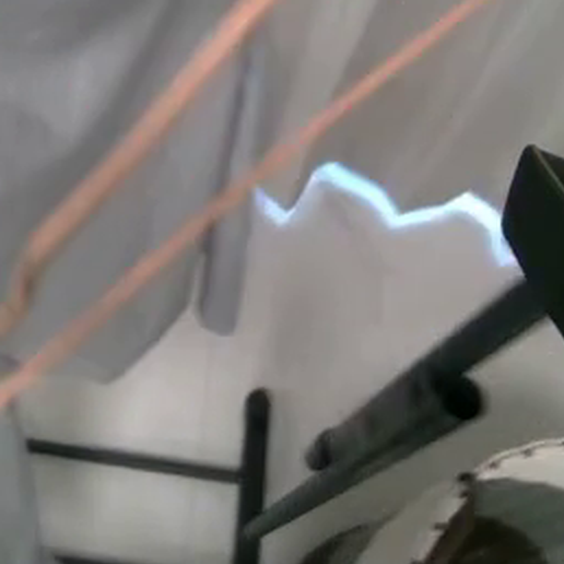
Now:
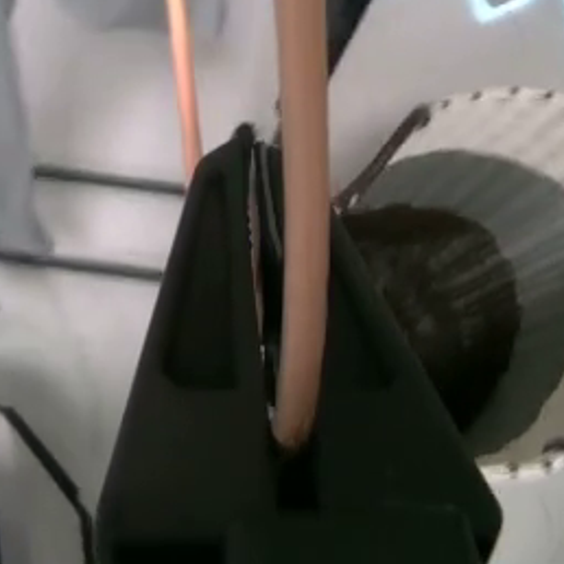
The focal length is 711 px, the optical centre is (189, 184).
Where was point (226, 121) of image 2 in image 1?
[240, 383]
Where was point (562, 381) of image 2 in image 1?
out of view
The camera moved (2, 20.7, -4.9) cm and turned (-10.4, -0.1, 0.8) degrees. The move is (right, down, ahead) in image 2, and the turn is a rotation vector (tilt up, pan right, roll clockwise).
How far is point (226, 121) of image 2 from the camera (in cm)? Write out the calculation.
Same point in image 1: (240, 383)
Lens distortion: small
Without the rotation = (240, 383) rotated by (10.4, 0.1, -0.8) degrees = (241, 248)
Disparity in y = 248 - 121 = 127 px
Pixels from centre = 248 - 184 = 64 px
Depth = (focal length × move down - pixels from centre × move ahead) / disparity = (711 × 20.7 - 64 × (-4.9)) / 127 = (14717.7 - (-313.6)) / 127 = 15031.3 / 127 = 118.4 cm
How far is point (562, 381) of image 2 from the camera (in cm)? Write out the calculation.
Same point in image 1: out of view, so can't triangulate
Depth by eye ≈ 74.6 cm
